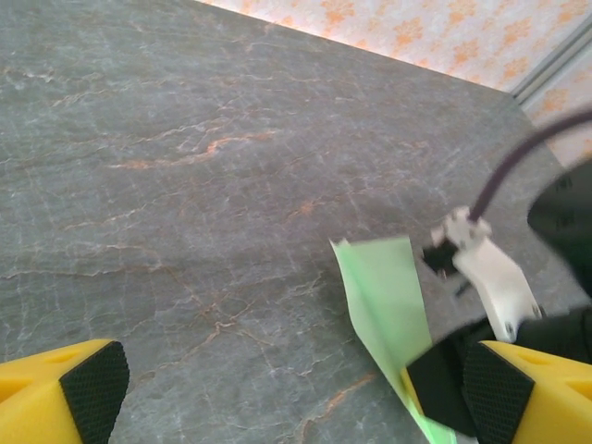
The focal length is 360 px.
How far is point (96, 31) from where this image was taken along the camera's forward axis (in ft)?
1.31

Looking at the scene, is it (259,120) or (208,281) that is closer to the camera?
(208,281)

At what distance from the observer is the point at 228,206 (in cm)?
33.8

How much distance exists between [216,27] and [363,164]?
0.27 meters

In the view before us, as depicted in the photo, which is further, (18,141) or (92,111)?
(92,111)

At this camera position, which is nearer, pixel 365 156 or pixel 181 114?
pixel 181 114

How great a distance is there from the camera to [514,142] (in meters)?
0.64

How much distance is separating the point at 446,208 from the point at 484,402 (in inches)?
16.22

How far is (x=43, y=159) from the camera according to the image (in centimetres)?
29.5

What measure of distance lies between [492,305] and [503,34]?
0.69 meters

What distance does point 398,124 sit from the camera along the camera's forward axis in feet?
1.74

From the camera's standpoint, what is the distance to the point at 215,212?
0.33 metres

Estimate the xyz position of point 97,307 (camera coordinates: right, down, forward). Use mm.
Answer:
(-135, 59, 252)

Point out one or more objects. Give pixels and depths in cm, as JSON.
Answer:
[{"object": "white bracket", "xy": [486, 268], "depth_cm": 21.3}]

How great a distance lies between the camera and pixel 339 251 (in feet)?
1.14

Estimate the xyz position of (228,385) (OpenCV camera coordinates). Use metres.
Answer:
(-0.044, 0.115, 0.257)

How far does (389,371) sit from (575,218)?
0.650ft

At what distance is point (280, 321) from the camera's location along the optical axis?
0.30m
